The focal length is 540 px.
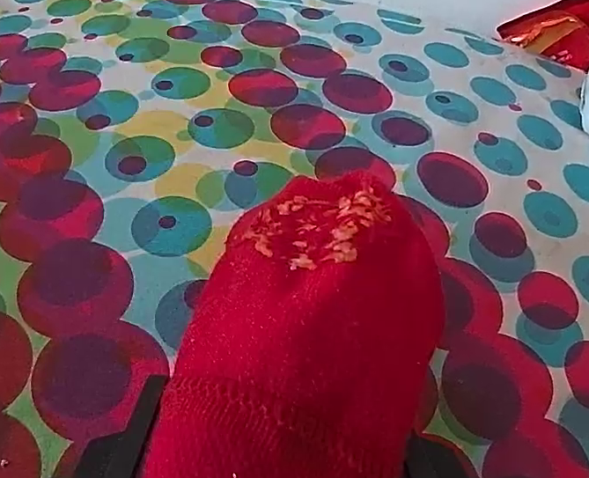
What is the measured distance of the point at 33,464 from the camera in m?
0.110

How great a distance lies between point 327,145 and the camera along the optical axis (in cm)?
19.9

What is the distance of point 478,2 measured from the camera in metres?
0.279

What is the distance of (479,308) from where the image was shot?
0.158 metres

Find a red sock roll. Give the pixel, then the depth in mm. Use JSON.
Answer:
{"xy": [307, 380], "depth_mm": 83}

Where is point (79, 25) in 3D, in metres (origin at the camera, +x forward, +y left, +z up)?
(0.243, 0.107, 0.109)

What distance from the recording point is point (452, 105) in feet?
0.754

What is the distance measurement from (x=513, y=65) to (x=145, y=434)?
264 mm

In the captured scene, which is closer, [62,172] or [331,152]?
[62,172]

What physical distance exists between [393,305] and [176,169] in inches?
4.26

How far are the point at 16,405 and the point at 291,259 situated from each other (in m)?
0.081

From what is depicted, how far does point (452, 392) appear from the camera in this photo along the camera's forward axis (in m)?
0.138

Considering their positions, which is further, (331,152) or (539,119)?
(539,119)

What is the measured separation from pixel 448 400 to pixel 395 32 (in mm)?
203

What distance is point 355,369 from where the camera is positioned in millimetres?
87

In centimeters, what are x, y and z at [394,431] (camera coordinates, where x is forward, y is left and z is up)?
(8.7, -1.7, -3.3)

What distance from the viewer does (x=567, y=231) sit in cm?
18.6

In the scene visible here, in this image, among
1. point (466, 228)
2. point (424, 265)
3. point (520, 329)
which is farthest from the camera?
point (466, 228)
